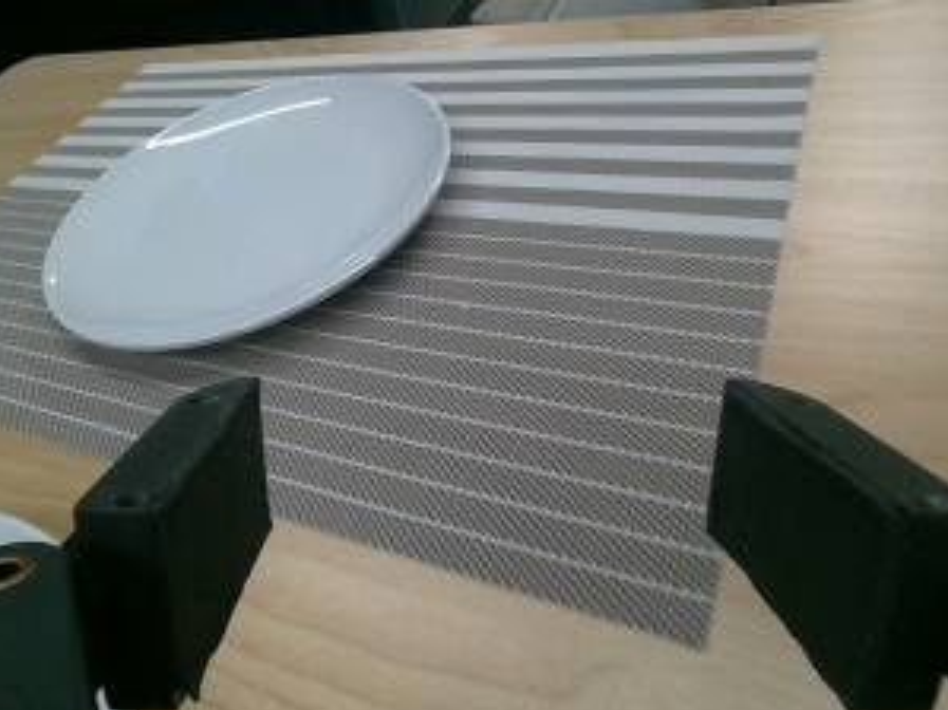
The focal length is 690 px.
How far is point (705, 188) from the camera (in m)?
0.273
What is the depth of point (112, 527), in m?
0.065
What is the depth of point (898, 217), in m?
0.239
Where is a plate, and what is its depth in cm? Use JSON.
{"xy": [236, 220], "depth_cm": 34.1}
